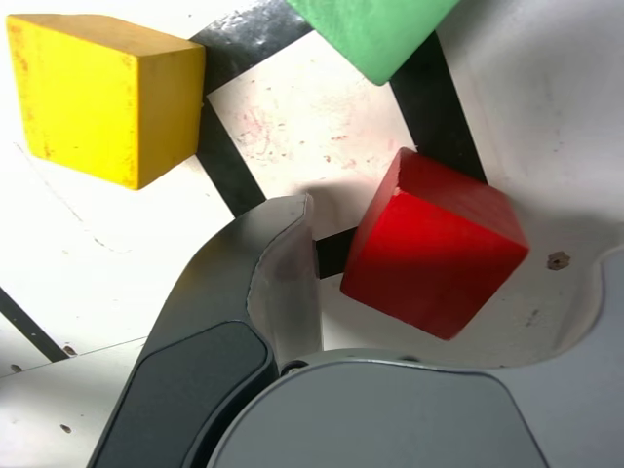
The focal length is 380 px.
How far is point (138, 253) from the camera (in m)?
0.188
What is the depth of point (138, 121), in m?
0.108
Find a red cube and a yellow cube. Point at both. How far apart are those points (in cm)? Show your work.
Red cube: pixel (439, 241), depth ≈ 10.3 cm
Yellow cube: pixel (109, 87), depth ≈ 10.3 cm
Gap in the image plane ≈ 9.9 cm
Depth gap = 10.3 - 10.3 = 0.0 cm
Total distance = sqrt(gap in the image plane^2 + depth gap^2) = sqrt(9.9^2 + 0.0^2) = 9.9 cm
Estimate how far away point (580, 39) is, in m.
0.107
